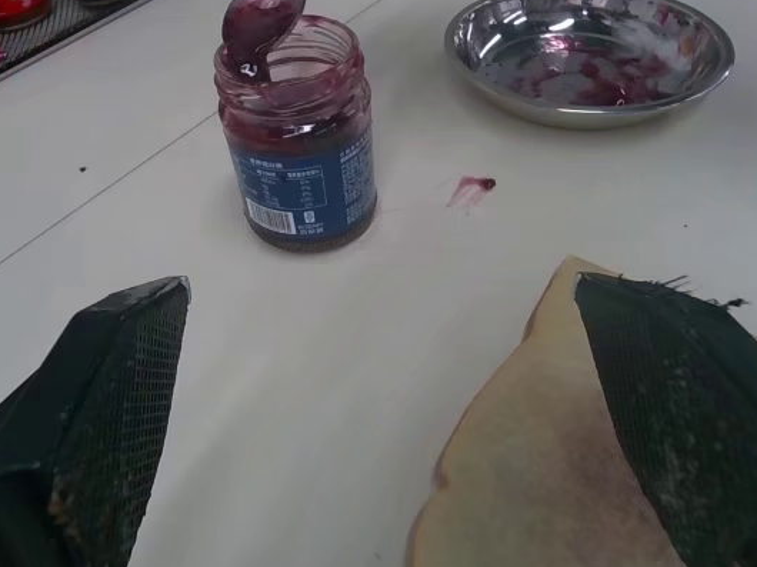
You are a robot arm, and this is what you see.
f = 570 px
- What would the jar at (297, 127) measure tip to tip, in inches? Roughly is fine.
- 3 inches
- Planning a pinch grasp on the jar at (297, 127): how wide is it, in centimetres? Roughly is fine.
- 5 centimetres
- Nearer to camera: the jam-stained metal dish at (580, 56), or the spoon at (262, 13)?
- the spoon
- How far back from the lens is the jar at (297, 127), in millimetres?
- 201 millimetres
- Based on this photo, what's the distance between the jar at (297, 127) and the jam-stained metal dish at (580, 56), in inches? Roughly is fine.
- 8 inches
